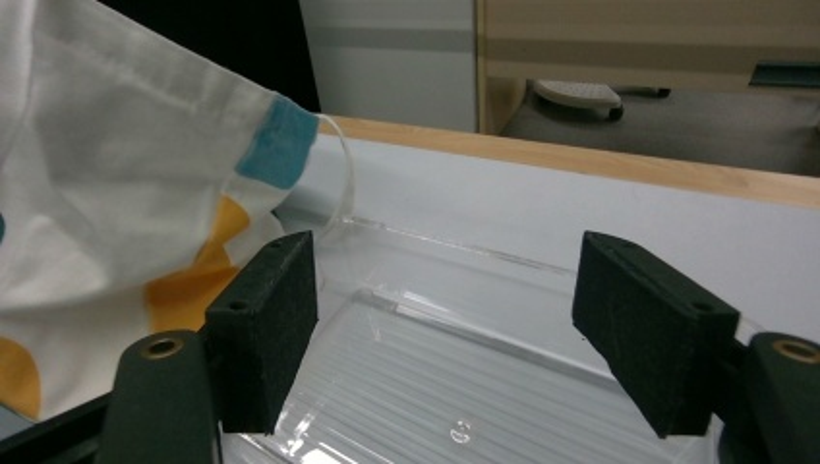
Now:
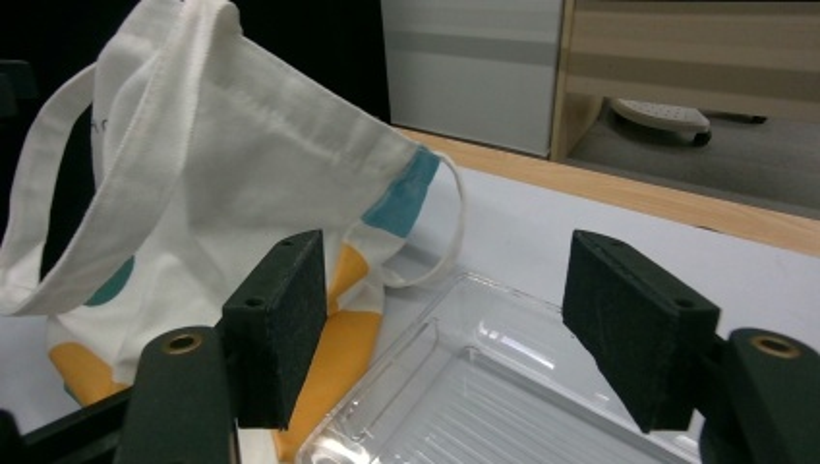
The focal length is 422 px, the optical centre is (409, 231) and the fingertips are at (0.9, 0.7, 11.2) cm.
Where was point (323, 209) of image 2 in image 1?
[193, 161]
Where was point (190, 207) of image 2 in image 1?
[48, 161]
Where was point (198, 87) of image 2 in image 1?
[31, 36]
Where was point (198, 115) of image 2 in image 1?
[37, 65]
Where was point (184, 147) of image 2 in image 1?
[24, 95]
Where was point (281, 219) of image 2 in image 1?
[151, 172]
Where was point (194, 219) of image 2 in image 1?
[55, 173]
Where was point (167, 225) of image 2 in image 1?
[33, 185]
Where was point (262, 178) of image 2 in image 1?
[121, 131]
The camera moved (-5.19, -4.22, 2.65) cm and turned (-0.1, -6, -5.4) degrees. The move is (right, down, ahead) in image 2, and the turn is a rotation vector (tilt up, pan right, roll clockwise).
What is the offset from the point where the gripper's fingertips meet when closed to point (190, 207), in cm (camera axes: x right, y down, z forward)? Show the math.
Match in image 1: (48, 161)
Lens distortion: small
Without the rotation = (48, 161) rotated by (0.1, 6, 5.4) degrees = (126, 137)
Parallax in y = 137 - 207 = -70 px
Pixels from centre = 137 - 231 = -94 px
Depth = (focal length * move down - pixels from centre * move ahead) / parallax = (422 * (-4.22) - (-94) * 2.65) / (-70) = (-1780.84 - (-249.1)) / (-70) = -1531.74 / (-70) = 21.9 cm
Right of the camera = (x - centre x) * depth / focal length = (190 - 409) * 21.9 / 422 = -11.4 cm
Down from the camera = (y - centre y) * depth / focal length = (207 - 231) * 21.9 / 422 = -1.2 cm
Offset = (right, down, depth) - fingertips = (-11.4, -1.2, 21.9) - (0.9, 0.7, 11.2) = (-12.3, -1.9, 10.7) cm
Would closing now pinch that exact spot? no
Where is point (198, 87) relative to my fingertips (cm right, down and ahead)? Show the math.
Match in image 1: (31, 36)
Lens distortion: small
Without the rotation = (31, 36) rotated by (0.1, 6, 5.4) degrees = (122, 21)
Parallax in x = 122 - 198 = -76 px
Pixels from centre = 122 - 409 = -287 px
Depth = (focal length * move right - pixels from centre * move ahead) / parallax = (422 * (-5.19) - (-287) * 2.65) / (-76) = (-2190.18 - (-760.55)) / (-76) = -1429.63 / (-76) = 18.8 cm
Right of the camera = (x - centre x) * depth / focal length = (198 - 409) * 18.8 / 422 = -9.4 cm
Down from the camera = (y - centre y) * depth / focal length = (87 - 231) * 18.8 / 422 = -6.4 cm
Offset = (right, down, depth) - fingertips = (-9.4, -6.4, 18.8) - (0.9, 0.7, 11.2) = (-10.3, -7.1, 7.6) cm
Would closing now pinch that exact spot? no
